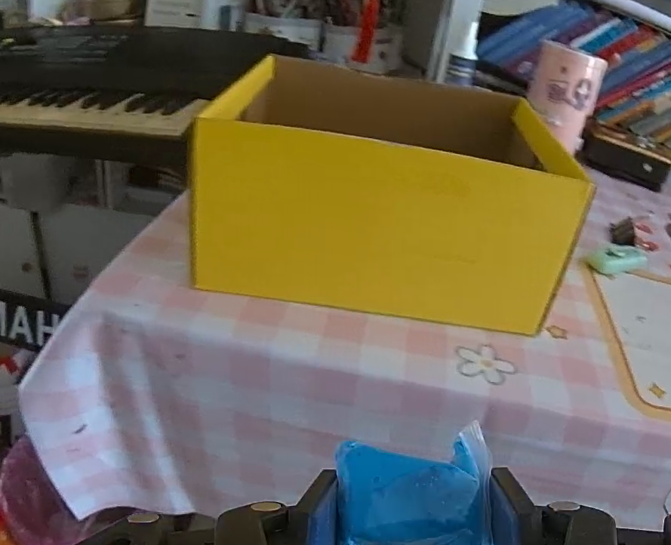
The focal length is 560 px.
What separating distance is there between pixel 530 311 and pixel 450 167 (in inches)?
4.63

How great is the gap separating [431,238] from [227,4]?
0.773 meters

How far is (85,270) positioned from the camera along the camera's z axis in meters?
1.183

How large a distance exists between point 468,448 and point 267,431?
247mm

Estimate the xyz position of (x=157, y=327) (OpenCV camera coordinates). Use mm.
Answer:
(-111, 31, 338)

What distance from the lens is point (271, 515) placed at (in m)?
0.094

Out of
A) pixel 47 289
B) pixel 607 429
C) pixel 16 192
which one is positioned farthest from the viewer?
pixel 47 289

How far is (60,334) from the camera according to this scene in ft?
1.151

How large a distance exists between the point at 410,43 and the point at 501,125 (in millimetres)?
580

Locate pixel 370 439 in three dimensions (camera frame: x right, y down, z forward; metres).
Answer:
(0.021, 0.104, 0.342)

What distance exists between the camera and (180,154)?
0.599 metres

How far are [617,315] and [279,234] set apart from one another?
0.273 meters

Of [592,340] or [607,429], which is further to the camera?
[592,340]

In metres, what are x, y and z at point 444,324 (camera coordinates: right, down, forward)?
(0.072, 0.034, 0.368)

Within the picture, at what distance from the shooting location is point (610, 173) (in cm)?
72.8

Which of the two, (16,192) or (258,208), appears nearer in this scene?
(258,208)

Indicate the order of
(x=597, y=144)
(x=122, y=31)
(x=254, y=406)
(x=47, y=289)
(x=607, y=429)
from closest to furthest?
(x=607, y=429) < (x=254, y=406) < (x=597, y=144) < (x=122, y=31) < (x=47, y=289)

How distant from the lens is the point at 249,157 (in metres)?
0.316

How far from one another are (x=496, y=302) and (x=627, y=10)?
0.650m

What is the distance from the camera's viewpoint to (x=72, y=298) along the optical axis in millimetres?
1235

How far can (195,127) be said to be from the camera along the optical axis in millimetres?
310

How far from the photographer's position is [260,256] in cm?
35.1

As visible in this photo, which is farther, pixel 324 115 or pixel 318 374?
pixel 324 115
